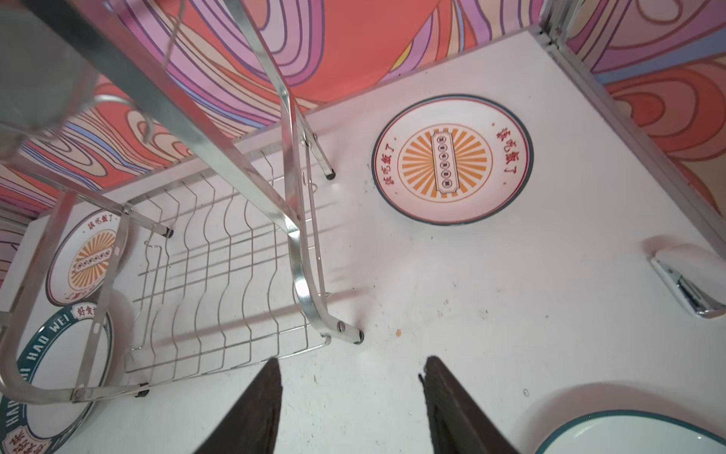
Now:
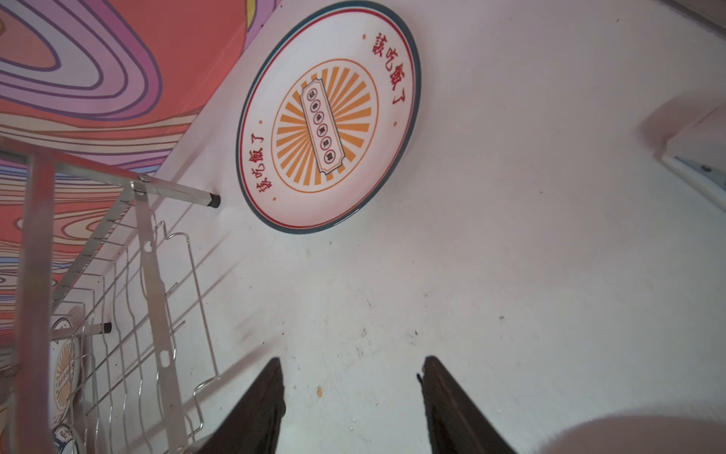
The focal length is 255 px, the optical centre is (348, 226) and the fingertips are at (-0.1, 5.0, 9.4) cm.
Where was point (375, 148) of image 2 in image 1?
[485, 192]
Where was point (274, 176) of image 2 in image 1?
[397, 178]
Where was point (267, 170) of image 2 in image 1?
[392, 172]
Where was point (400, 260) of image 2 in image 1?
[484, 265]
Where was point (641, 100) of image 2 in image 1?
[644, 229]
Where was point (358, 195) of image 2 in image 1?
[467, 215]
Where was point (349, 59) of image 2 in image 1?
[476, 132]
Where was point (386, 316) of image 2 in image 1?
[466, 296]
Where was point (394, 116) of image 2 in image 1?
[504, 178]
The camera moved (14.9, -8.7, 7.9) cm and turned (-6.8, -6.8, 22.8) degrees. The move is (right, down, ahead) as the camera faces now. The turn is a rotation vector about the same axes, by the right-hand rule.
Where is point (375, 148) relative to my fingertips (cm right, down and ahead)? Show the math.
In image 1: (485, 192)
Lens distortion: small
Without the rotation = (485, 192) rotated by (6.8, 6.8, -22.8) degrees = (499, 95)
Disparity in x = 499 - 375 = 124 px
Pixels from centre = 499 - 348 = 151 px
Depth = (focal length * move right - pixels from centre * move ahead) / disparity = (255 * 14.9 - 151 * 7.9) / 124 = (3799.5 - 1192.9) / 124 = 2606.6 / 124 = 21.0 cm
Right of the camera ~ 2.3 cm
Down from the camera ~ -6.0 cm
Offset = (right, down, depth) - fingertips = (2.3, -6.0, 21.0) - (-0.1, 5.0, 9.4) = (2.4, -11.0, 11.6) cm
Would the fingertips close on that exact spot? no
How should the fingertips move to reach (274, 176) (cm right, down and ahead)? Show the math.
In image 1: (397, 178)
Lens distortion: small
Without the rotation = (397, 178) rotated by (6.8, 6.8, -22.8) degrees = (400, 122)
Disparity in x = 400 - 274 = 126 px
Pixels from centre = 400 - 348 = 52 px
Depth = (focal length * move right - pixels from centre * move ahead) / disparity = (255 * 14.9 - 52 * 7.9) / 126 = (3799.5 - 410.8) / 126 = 3388.7 / 126 = 26.9 cm
Right of the camera ~ -7.8 cm
Down from the camera ~ -5.0 cm
Offset = (right, down, depth) - fingertips = (-7.8, -5.0, 26.9) - (-0.1, 5.0, 9.4) = (-7.7, -10.0, 17.5) cm
Would the fingertips close on that exact spot? no
